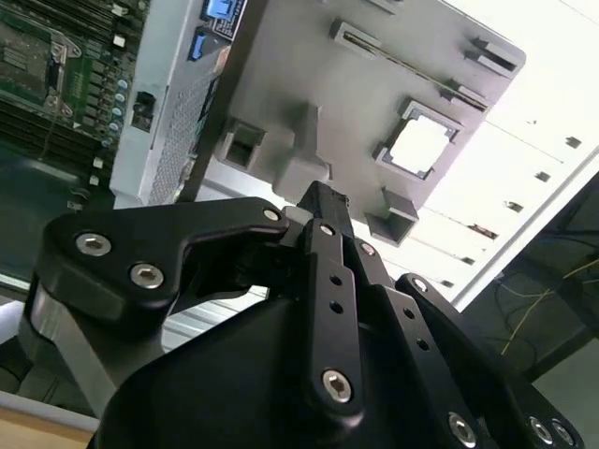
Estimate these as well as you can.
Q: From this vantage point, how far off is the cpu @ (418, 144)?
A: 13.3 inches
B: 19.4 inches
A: A
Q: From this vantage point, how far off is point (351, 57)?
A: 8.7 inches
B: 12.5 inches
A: B
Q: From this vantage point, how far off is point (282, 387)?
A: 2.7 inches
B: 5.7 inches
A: A
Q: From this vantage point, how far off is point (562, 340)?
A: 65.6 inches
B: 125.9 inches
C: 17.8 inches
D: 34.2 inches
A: A
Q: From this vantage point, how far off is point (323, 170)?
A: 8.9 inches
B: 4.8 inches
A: A
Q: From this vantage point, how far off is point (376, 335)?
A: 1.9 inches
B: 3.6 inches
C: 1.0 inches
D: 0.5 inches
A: B
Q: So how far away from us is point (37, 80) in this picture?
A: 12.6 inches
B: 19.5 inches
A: A
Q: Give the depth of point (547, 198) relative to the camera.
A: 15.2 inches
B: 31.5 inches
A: A
